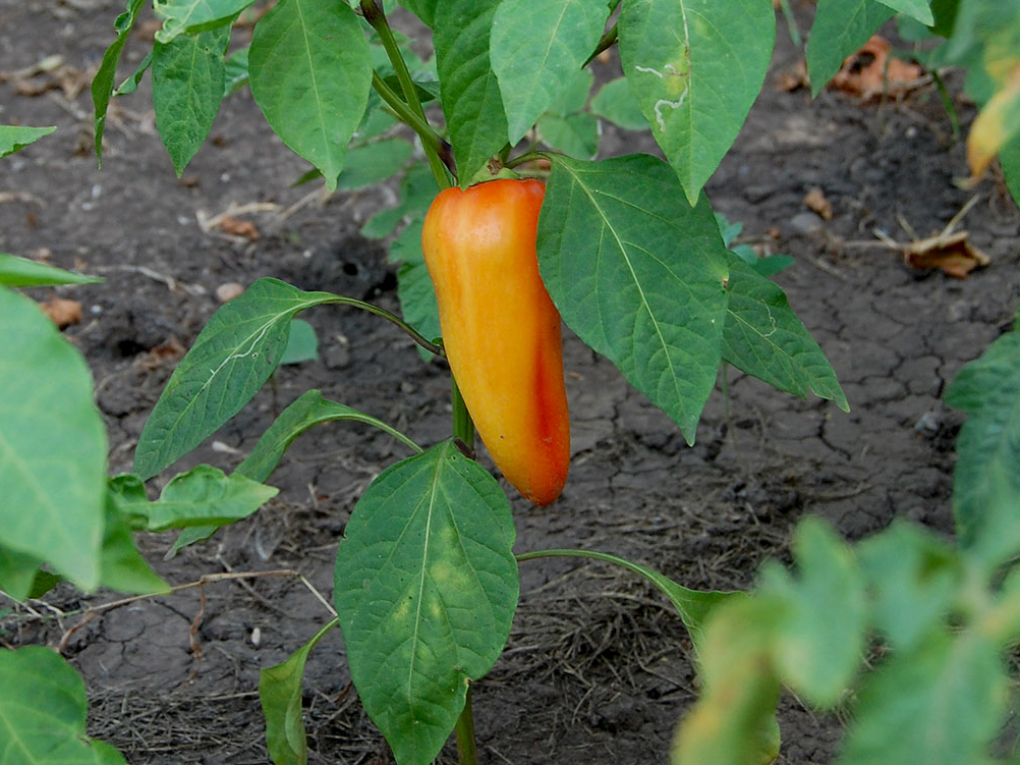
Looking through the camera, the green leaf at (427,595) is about 782 mm away.
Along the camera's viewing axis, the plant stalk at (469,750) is 876 mm out.
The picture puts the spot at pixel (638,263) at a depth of 755 mm.
